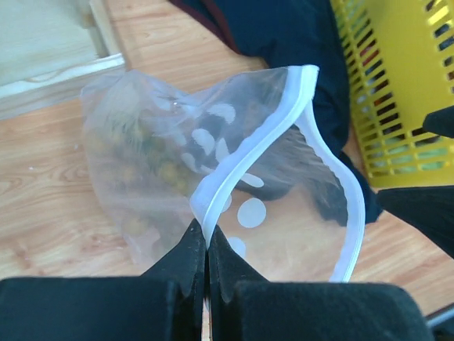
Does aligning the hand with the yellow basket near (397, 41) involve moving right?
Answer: Yes
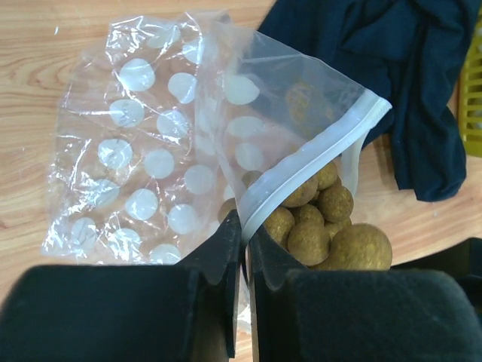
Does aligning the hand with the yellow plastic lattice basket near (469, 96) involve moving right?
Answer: Yes
